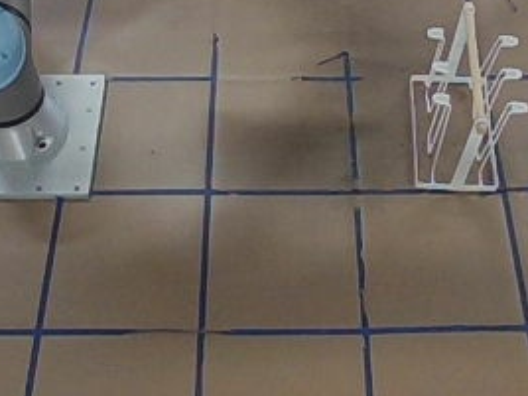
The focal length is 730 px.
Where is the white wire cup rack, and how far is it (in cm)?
(456, 127), 122.9 cm
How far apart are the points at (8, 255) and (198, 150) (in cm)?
34.4
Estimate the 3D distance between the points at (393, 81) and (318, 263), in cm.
38.7
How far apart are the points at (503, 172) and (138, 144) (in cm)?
60.7
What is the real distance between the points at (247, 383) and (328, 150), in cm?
41.9
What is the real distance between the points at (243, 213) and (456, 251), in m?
0.338
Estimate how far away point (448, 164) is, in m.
1.195
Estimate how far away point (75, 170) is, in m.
1.188
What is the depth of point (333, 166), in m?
1.201
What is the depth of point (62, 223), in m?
1.151
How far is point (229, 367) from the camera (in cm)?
103.6
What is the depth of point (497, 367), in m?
1.031
